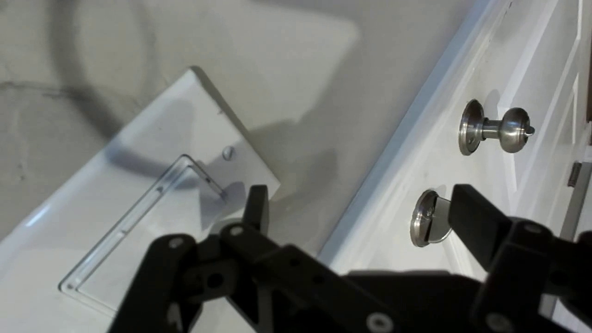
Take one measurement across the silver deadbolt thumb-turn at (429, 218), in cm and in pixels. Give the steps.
True span ≈ 5.6 cm
Edge pixels: (428, 190), (431, 243)
Span in pixels = √((431 - 428)² + (243 - 190)²) = 53 px
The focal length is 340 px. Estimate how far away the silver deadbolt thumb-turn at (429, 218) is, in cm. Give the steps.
Depth = focal length · true span / span in pixels = 340 · 5.6 / 53 = 35.9 cm
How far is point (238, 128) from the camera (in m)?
0.17
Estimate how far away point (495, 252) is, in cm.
12.8
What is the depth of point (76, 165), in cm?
12.3
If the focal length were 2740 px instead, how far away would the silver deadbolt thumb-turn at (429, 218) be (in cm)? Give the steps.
Depth = focal length · true span / span in pixels = 2740 · 5.6 / 53 = 289.5 cm
